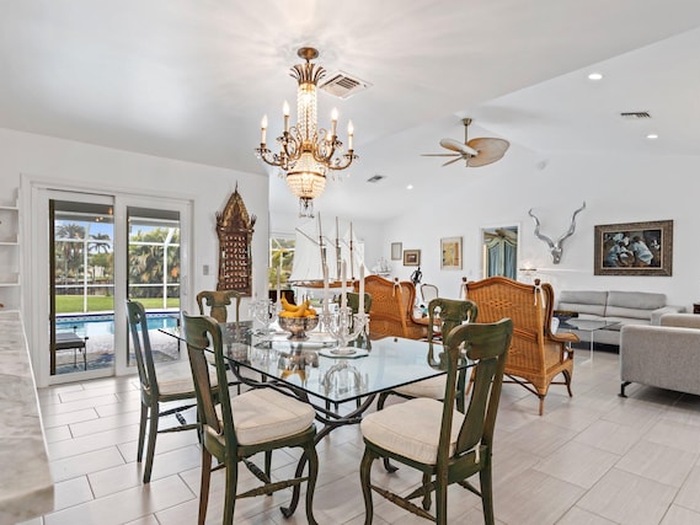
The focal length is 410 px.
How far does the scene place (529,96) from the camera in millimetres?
4519

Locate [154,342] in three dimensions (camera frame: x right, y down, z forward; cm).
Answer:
(-227, 92, 469)

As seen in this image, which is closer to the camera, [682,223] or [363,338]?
[363,338]

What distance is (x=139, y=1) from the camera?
2.06m

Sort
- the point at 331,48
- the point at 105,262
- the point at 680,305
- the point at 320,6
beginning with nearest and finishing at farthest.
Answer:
the point at 320,6 < the point at 331,48 < the point at 105,262 < the point at 680,305

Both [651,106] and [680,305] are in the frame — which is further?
[680,305]

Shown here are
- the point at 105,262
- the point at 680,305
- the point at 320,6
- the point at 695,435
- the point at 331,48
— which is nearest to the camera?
the point at 320,6

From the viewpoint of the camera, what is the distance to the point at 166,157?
14.1 ft

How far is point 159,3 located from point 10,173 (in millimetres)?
2448

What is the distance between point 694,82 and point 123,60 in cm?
437

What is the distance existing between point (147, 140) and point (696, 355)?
17.0 feet

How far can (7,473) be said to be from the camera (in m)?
0.55

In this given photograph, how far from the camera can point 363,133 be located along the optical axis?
408 cm

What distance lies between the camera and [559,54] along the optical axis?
2646 mm

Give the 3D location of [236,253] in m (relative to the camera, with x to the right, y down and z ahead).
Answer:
(-1.33, -0.10, 4.79)

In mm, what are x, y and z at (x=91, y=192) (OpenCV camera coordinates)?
(-2508, -680, 3910)

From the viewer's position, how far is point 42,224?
3690 millimetres

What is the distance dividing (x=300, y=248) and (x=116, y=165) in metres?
3.13

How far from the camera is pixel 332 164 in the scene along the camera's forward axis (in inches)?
126

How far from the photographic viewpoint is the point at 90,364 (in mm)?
4062

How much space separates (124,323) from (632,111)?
568 centimetres

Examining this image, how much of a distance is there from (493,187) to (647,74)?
16.7ft
